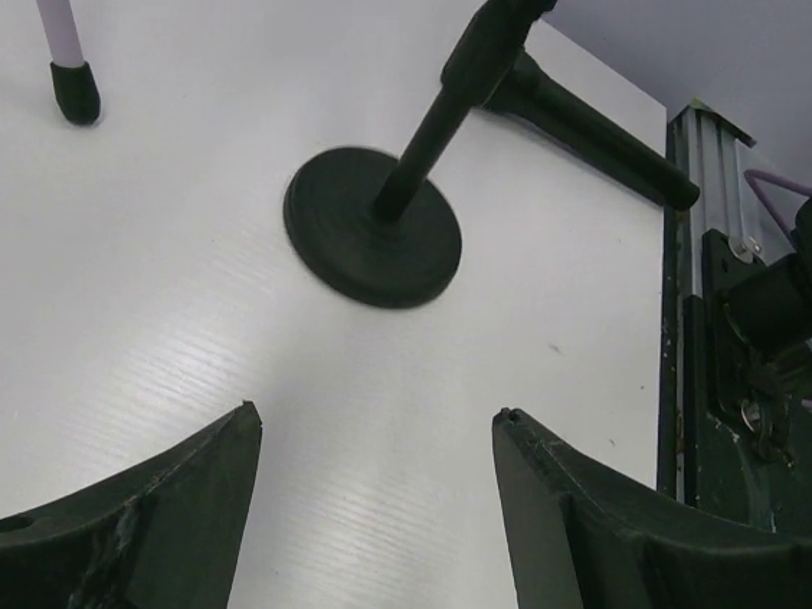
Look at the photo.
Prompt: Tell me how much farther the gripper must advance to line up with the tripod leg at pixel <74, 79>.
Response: 19.3 centimetres

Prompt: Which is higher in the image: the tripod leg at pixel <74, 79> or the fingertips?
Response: The tripod leg at pixel <74, 79>

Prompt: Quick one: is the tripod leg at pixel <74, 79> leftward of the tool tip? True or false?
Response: True

